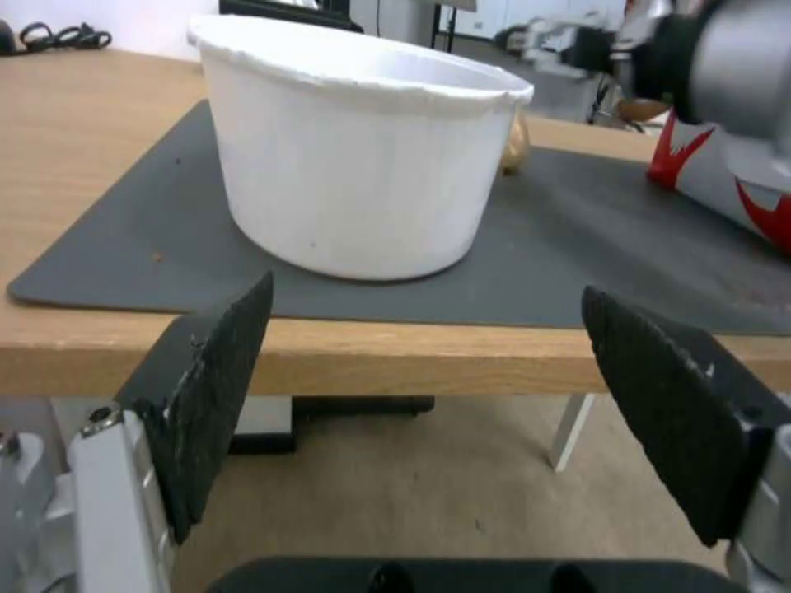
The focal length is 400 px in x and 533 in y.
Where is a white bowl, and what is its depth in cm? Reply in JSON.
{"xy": [361, 142], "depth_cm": 21.2}
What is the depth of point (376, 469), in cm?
114.0
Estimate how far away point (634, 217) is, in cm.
44.3
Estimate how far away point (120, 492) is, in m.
0.06
